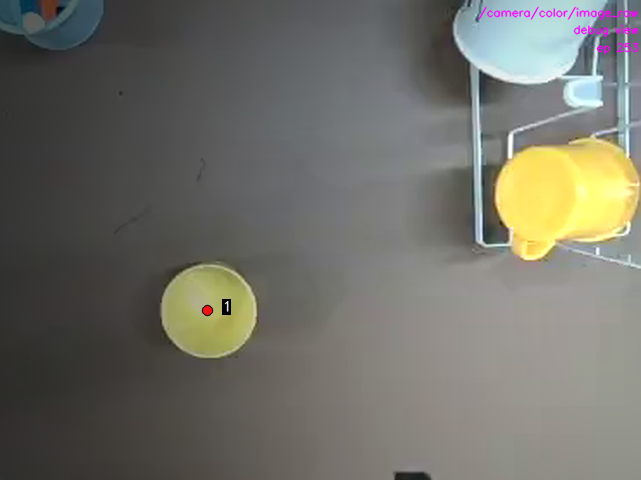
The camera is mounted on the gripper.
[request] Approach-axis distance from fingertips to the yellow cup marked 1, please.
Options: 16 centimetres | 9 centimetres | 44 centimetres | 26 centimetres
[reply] 44 centimetres
